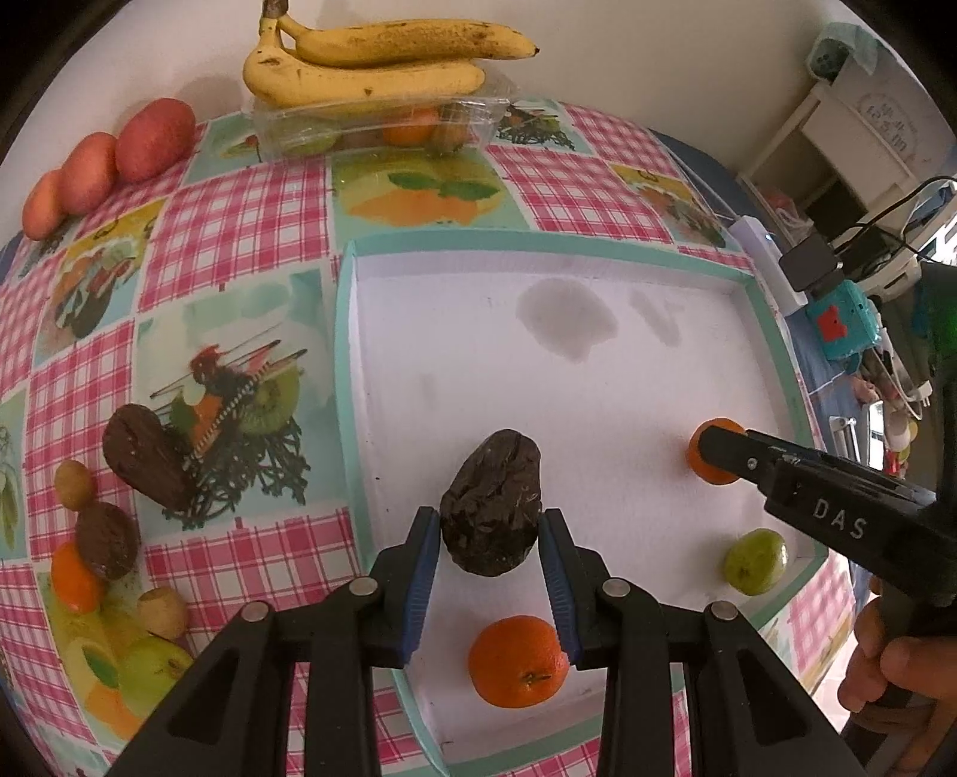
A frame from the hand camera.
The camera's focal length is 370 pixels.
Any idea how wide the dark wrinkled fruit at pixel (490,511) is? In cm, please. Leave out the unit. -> 3.5
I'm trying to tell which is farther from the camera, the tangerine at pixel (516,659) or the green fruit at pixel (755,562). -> green fruit
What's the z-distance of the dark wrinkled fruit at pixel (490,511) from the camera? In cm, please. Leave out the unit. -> 11.8
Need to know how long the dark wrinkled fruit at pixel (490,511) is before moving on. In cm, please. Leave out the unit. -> 5.1
